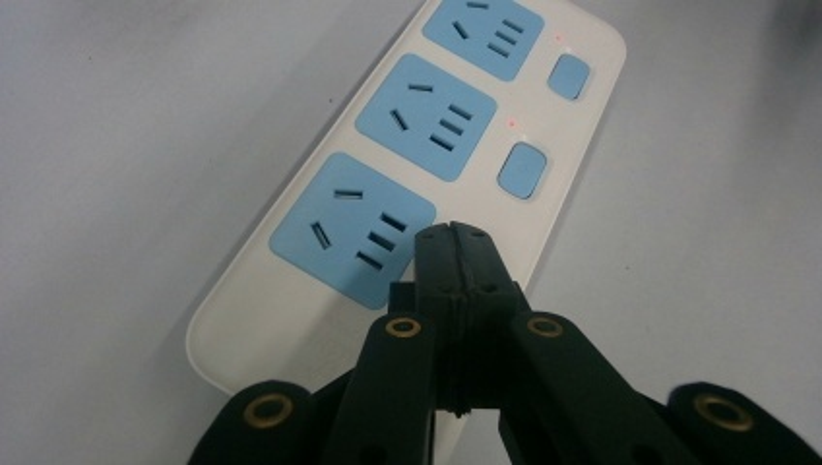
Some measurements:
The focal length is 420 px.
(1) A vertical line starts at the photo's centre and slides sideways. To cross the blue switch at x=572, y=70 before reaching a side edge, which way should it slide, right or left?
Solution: right
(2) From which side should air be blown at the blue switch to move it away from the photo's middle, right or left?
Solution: left
